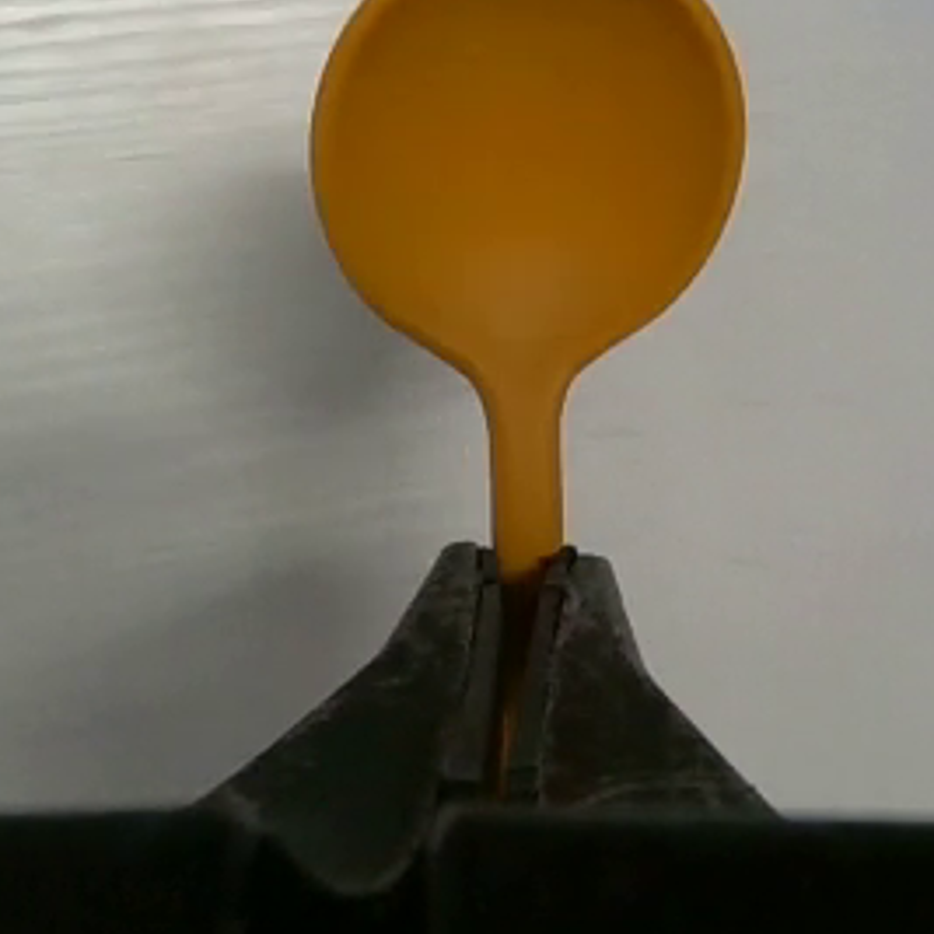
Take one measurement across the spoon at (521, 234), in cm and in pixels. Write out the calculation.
Physical size ≈ 4.0 cm
Endpoints: (379, 311), (742, 115)
Size in the image = √((742 - 379)² + (311 - 115)²) = 413 px
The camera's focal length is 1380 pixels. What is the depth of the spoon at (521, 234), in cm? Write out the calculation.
Depth = focal length · physical size / size in the image = 1380 · 4.0 / 413 = 13.4 cm
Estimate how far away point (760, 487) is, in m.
0.23
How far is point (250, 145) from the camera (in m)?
0.19
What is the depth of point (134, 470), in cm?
19.4
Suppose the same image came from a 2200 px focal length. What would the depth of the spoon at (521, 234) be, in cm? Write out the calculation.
Depth = focal length · physical size / size in the image = 2200 · 4.0 / 413 = 21.3 cm
